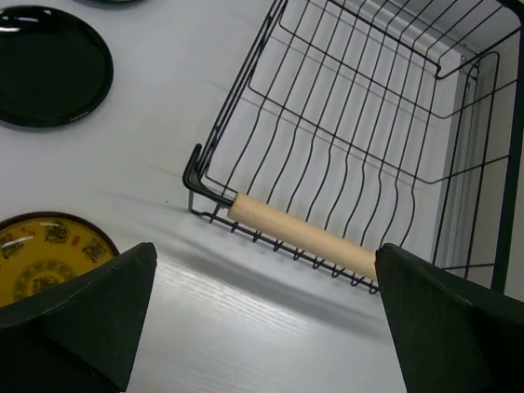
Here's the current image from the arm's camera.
Input: What direction, left or right, puts the gripper in line with the plate at (40, 70)?
Output: Left
Input: From the camera, how far is the plate at (40, 70)?
Output: 39.9 centimeters
